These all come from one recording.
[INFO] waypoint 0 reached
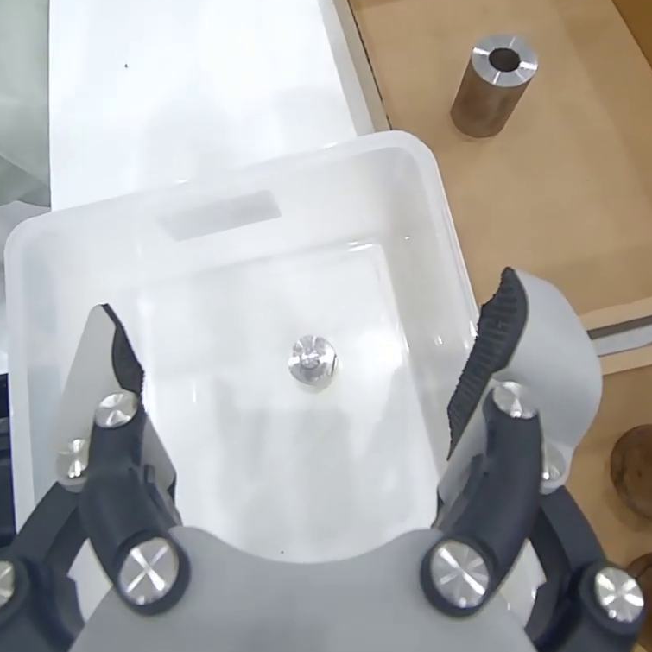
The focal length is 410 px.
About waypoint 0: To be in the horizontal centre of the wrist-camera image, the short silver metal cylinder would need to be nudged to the left.
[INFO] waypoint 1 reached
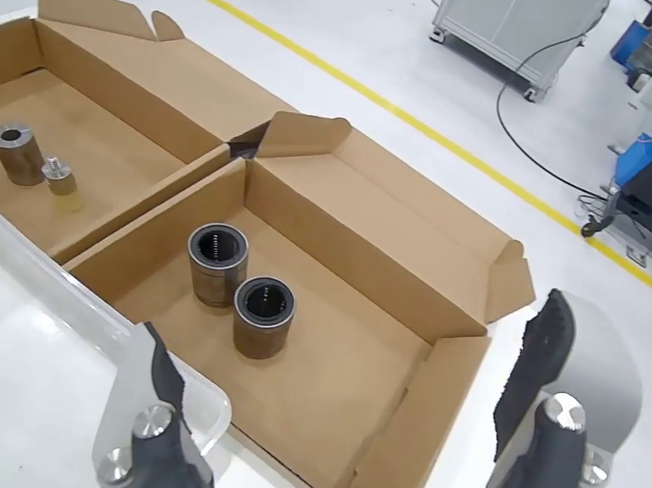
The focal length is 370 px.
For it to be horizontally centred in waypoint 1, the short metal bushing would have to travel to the right.
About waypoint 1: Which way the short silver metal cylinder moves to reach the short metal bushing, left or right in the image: right.
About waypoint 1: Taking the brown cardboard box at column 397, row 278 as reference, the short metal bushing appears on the left side in the photo.
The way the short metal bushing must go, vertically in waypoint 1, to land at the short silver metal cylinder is up.
